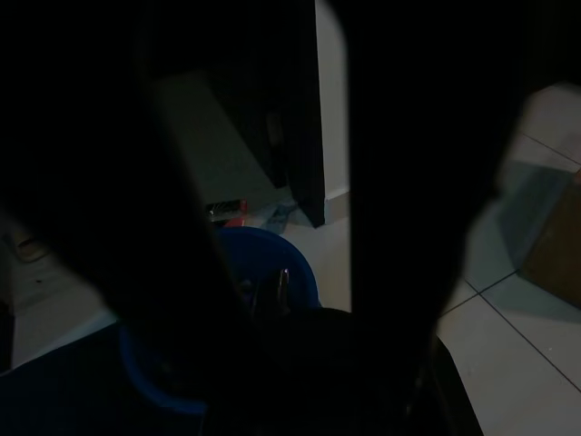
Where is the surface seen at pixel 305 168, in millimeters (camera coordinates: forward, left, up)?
(815, -36, 103)

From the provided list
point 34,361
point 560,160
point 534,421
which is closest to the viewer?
point 534,421

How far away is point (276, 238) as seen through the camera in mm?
552

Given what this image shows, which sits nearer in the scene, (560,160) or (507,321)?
(507,321)

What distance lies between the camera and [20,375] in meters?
0.743

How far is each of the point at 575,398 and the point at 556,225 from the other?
30.0cm

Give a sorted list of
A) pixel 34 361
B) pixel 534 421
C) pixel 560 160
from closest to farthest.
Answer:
pixel 534 421, pixel 34 361, pixel 560 160

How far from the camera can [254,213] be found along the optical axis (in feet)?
3.118

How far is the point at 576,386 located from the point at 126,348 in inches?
29.19

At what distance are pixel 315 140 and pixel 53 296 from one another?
2.326 ft

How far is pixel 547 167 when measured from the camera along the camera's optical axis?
3.142 feet

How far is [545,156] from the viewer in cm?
98.2

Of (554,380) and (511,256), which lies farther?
(511,256)

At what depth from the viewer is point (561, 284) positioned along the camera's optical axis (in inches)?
29.02

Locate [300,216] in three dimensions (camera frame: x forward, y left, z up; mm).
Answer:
(933, -27, -4)

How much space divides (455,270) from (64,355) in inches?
35.78

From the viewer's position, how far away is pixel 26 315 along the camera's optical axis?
32.82 inches

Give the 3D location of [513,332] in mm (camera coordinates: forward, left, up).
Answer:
(711, -438, -230)

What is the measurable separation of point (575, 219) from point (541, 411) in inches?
13.32

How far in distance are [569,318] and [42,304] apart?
1.136 m

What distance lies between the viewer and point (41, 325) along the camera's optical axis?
2.671ft

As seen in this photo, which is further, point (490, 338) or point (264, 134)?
point (264, 134)

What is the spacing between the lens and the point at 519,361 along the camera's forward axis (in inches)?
26.56
